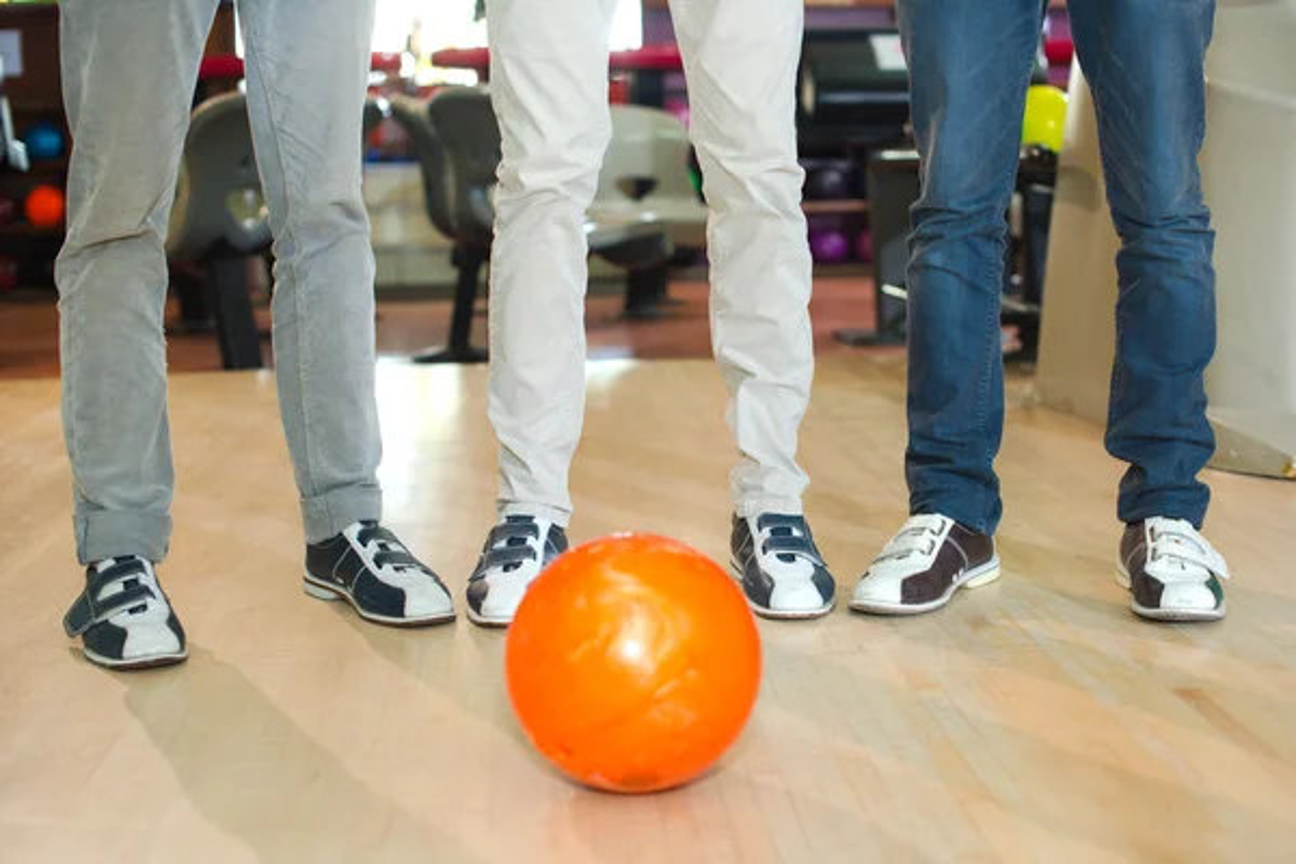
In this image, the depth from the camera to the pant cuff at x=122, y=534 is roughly 2.68 m.
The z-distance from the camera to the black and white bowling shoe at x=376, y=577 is 2.77 m.
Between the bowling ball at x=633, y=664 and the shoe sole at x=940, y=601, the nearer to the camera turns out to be the bowling ball.
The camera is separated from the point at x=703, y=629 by 2.25 m.
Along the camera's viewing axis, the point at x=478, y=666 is 2.62 m out.
